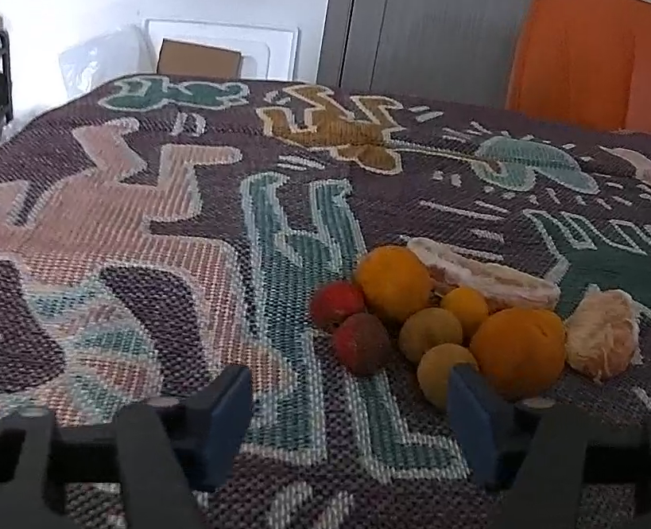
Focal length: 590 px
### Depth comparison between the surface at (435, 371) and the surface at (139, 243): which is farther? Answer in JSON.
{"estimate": "surface at (139, 243)"}

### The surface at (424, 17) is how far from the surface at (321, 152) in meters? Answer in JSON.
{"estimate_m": 1.400}

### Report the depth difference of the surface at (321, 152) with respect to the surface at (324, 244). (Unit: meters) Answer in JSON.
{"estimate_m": 0.101}

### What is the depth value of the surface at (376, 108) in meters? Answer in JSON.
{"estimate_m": 0.523}

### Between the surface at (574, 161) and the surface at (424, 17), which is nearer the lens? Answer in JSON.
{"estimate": "surface at (574, 161)"}

